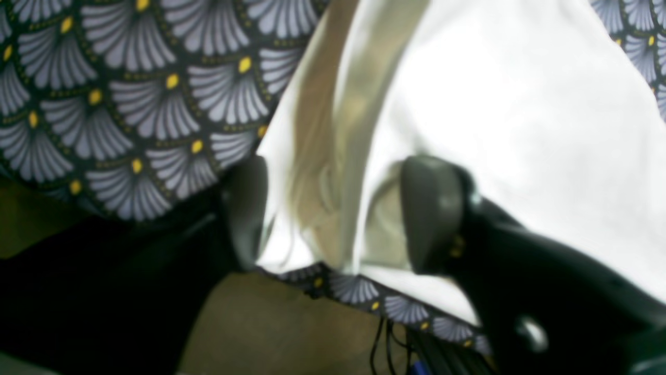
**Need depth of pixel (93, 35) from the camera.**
Approx. 9.9 centimeters

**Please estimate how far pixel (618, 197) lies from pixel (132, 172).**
Approx. 22.6 centimeters

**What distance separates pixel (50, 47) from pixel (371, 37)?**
Approx. 11.5 centimeters

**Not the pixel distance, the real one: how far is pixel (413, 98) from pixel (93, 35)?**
Approx. 11.8 centimeters

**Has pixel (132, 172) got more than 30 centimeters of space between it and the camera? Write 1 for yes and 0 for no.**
0

